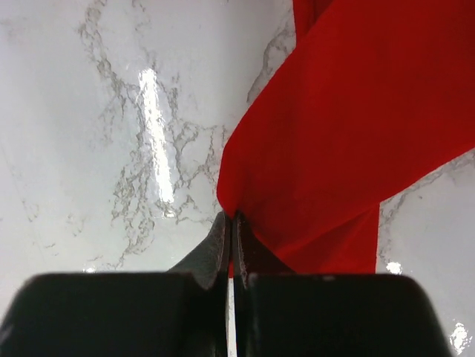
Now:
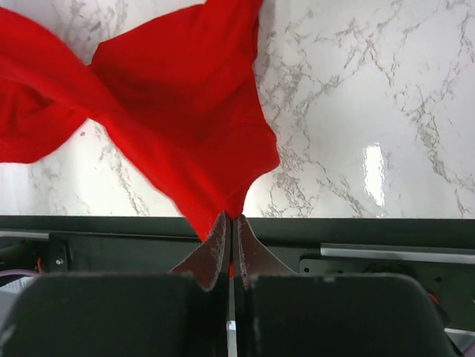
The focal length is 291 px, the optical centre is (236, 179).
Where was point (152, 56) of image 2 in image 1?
out of view
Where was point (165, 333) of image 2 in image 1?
on the gripper
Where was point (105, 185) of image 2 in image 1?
out of view
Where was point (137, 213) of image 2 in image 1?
out of view
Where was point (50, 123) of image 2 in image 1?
out of view
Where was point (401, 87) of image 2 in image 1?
out of view
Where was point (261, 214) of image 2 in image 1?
out of view
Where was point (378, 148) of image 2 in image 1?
out of view
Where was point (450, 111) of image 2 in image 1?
out of view
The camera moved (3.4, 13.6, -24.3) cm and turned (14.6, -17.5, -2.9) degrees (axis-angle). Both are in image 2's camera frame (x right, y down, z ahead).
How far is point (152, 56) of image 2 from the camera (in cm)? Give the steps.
Same point in image 1: out of view, so can't triangulate
Depth by eye ≈ 39.7 cm
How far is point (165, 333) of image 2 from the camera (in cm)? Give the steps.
Same point in image 1: it moves with the camera, so can't triangulate
Depth by eye ≈ 3.1 cm
